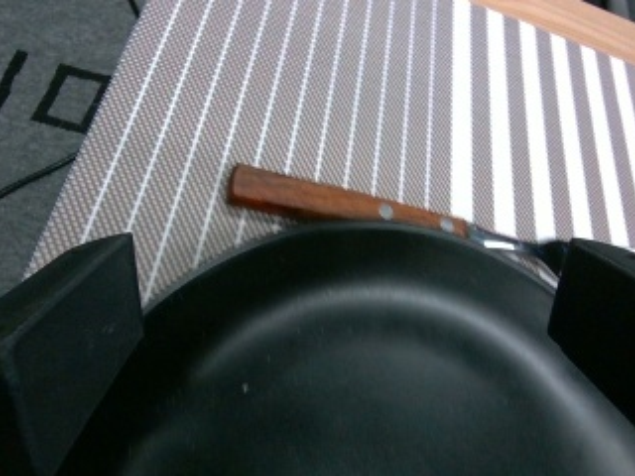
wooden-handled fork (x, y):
(336,203)
